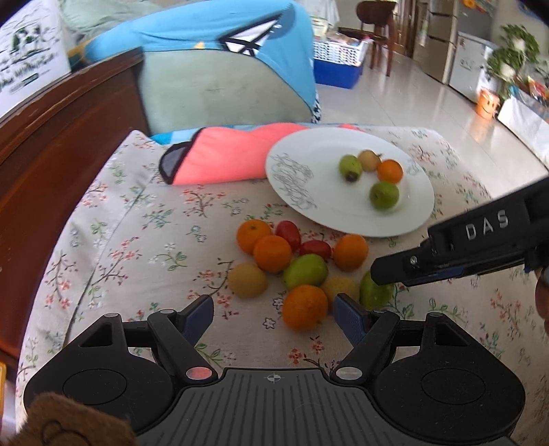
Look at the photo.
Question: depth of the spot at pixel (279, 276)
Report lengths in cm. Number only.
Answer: 21.3

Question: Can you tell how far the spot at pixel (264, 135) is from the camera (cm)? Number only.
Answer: 33.5

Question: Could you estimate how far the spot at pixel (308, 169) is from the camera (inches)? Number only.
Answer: 11.7

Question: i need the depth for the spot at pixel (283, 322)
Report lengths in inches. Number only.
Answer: 7.4

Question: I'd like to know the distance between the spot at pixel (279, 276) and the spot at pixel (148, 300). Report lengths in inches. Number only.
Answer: 4.6

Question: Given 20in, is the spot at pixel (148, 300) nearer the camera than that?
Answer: yes

